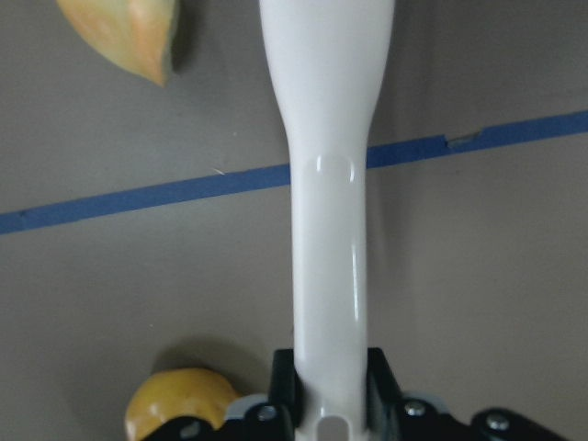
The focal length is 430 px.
**Which has more distance from the camera: the spot at pixel 262,191 or the spot at pixel 333,405?**
The more distant is the spot at pixel 262,191.

**What is the distance between the camera and the spot at pixel 452,125? No need to be exact.**
Somewhere near 19 cm.

**Guess how far the spot at pixel 131,320 is from the lens. No need to be exact.**
Its depth is about 23 cm.

**Does the spot at pixel 169,363 or the spot at pixel 506,99 sit farther from the camera?**
The spot at pixel 169,363 is further away.

